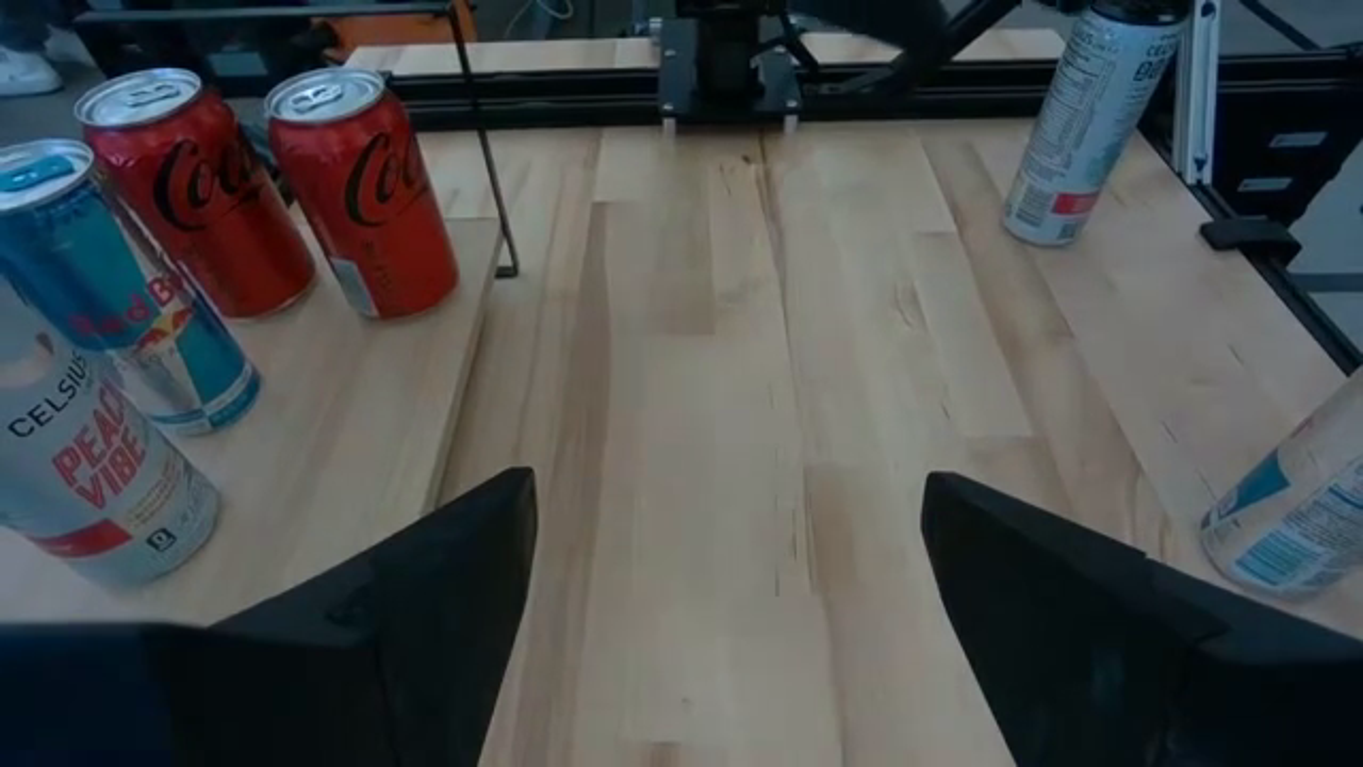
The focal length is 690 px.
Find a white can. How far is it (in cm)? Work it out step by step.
Position in the image: (1123, 43)
Edge pixels: (1050, 92), (1129, 133)
Span in the image = sqrt((1129 - 1050)^2 + (133 - 92)^2) = 89 px
Actual span ≈ 5.5 cm
Depth = focal length * actual span / span in the image = 690 * 5.5 / 89 = 42.6 cm
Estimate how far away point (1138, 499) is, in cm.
36.2
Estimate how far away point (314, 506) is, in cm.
31.9
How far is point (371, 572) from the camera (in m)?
0.067
